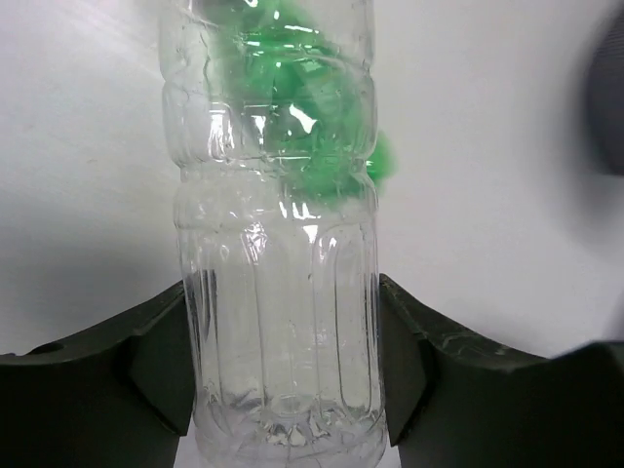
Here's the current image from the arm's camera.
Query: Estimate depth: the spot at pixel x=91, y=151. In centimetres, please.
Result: 22.0 cm
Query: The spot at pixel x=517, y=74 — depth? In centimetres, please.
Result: 35.2 cm
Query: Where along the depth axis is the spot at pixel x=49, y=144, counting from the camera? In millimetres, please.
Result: 210 mm
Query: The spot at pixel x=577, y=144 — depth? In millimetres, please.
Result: 423 mm
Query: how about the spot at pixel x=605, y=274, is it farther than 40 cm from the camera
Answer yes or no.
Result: Yes
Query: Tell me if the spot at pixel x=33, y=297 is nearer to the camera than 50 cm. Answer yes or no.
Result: Yes
